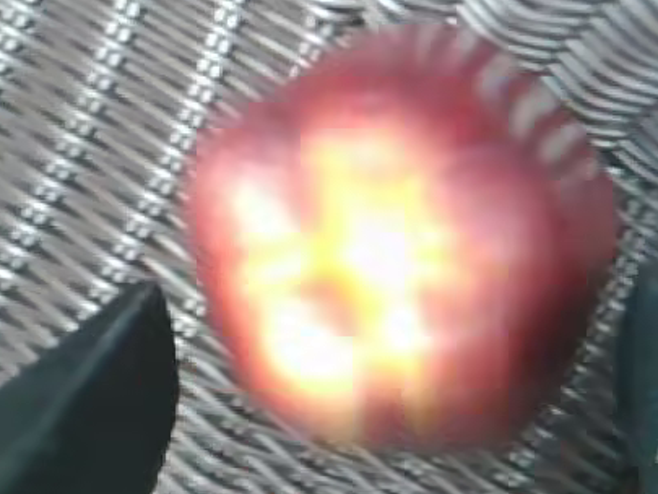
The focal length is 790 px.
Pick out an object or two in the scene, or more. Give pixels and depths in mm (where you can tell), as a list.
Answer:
- basket [64,59]: 192 mm
- apple [397,231]

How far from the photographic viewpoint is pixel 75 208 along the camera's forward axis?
19.9cm

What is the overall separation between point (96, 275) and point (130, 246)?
0.01 metres

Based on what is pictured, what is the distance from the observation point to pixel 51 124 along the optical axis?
0.20m

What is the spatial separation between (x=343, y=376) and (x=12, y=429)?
39 millimetres

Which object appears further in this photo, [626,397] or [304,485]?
[304,485]

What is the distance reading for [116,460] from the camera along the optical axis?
98 mm

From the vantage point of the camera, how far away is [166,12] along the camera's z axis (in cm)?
18.5

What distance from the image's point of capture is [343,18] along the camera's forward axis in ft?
0.58

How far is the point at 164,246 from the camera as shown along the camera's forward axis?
0.645ft

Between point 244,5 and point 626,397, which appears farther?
point 244,5

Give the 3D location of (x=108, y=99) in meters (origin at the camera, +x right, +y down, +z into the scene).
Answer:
(-0.052, -0.035, 0.192)

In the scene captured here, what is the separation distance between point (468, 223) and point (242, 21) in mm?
101

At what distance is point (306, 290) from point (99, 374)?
27 mm

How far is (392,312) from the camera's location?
0.10m

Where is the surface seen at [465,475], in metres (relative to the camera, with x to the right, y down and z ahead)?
(0.033, 0.055, 0.195)

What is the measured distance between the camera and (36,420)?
0.09 metres
